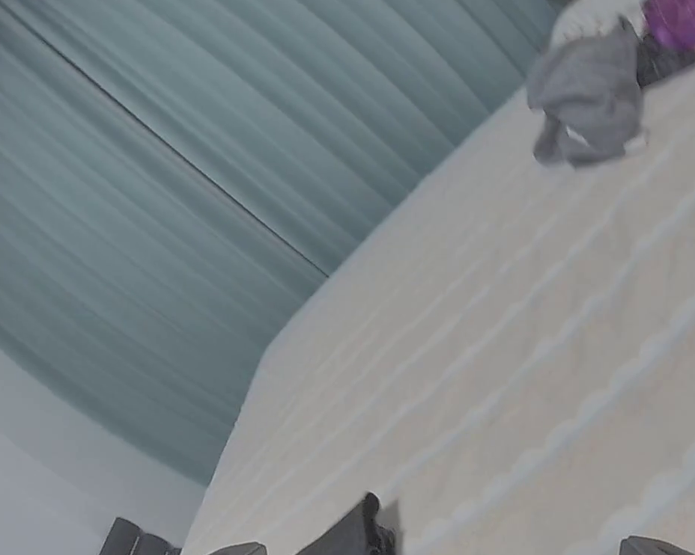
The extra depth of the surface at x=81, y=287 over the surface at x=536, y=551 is one hundred sixty-five centimetres.
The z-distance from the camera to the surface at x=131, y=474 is two hundred four centimetres.
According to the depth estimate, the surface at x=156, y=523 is one hundred ninety centimetres from the camera.
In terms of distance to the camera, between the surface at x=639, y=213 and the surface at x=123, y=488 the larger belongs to the surface at x=123, y=488.
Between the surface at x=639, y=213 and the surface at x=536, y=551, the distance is twenty-nine centimetres.
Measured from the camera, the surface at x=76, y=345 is one hundred ninety-one centimetres away.
